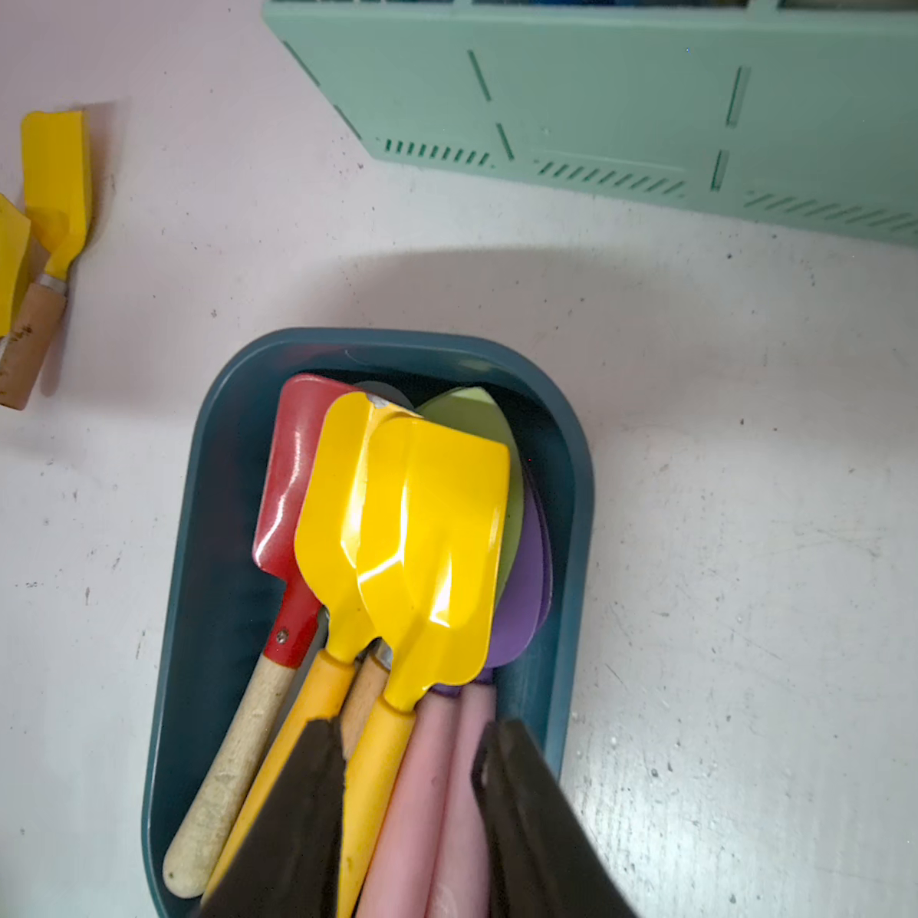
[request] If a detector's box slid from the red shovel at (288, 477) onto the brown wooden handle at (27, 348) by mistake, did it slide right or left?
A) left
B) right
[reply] A
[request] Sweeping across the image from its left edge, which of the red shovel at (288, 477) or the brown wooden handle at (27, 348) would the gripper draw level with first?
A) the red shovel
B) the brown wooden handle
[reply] B
